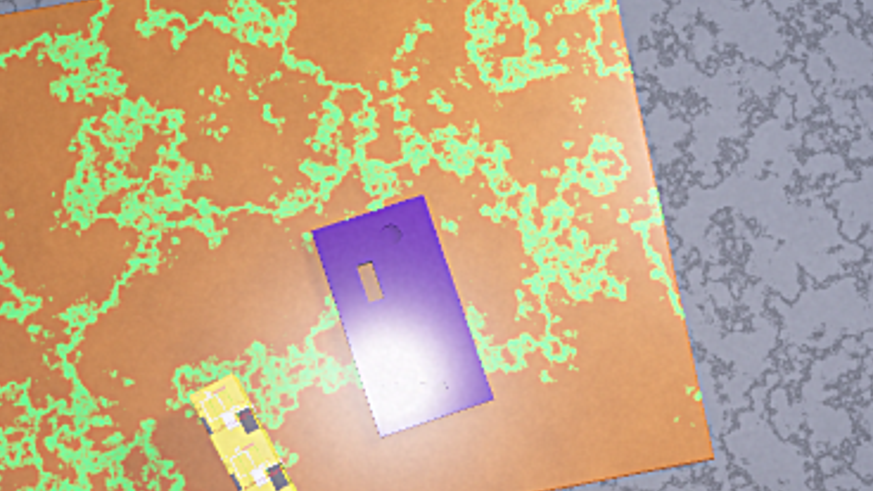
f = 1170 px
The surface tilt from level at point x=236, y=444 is 0 degrees.
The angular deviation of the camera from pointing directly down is 11 degrees.
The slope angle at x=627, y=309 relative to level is 0 degrees.
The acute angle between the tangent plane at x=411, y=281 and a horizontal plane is 0 degrees.
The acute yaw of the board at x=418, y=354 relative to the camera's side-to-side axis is 71 degrees.
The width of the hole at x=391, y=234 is 0.02 m.
